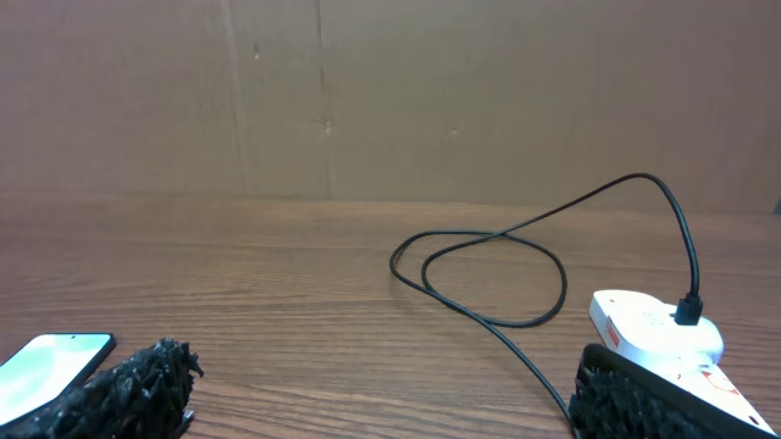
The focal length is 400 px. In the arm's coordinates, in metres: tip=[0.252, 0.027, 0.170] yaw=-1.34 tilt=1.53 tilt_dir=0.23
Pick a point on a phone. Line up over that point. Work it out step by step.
Phone: at (53, 365)
Going straight down, the gripper lands: below the picture
Gap right in the picture ≈ -0.282 m
Gap up in the picture ≈ 0.165 m
Picture right, in the arm's axes = (cos(yaw), sin(yaw)) = (cos(-1.34), sin(-1.34)) = (0.229, -0.973)
Picture up, in the arm's axes = (-sin(yaw), cos(yaw)) = (0.973, 0.229)
Move = gap right · picture right + gap up · picture up = -0.282 · (0.229, -0.973) + 0.165 · (0.973, 0.229) = (0.096, 0.312) m
Goal = tip + move = (0.252, 0.027) + (0.096, 0.312) = (0.348, 0.339) m
Length of the move = √(0.096² + 0.312²) = 0.326 m
Lined up already (within 0.02 m)? 0.326 ≥ 0.02, so no
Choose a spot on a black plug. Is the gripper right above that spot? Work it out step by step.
Black plug: at (690, 305)
Going straight down, the gripper lands: below the picture
Gap right in the picture ≈ 0.210 m
Gap up in the picture ≈ 0.152 m
Picture right, in the arm's axes = (cos(yaw), sin(yaw)) = (cos(-1.34), sin(-1.34)) = (0.229, -0.973)
Picture up, in the arm's axes = (-sin(yaw), cos(yaw)) = (0.973, 0.229)
Move = gap right · picture right + gap up · picture up = 0.210 · (0.229, -0.973) + 0.152 · (0.973, 0.229) = (0.196, -0.170) m
Goal = tip + move = (0.252, 0.027) + (0.196, -0.170) = (0.448, -0.143) m
Length of the move = √(0.196² + (-0.170)²) = 0.259 m
Lined up (within 0.02 m)? 0.259 ≥ 0.02, so no
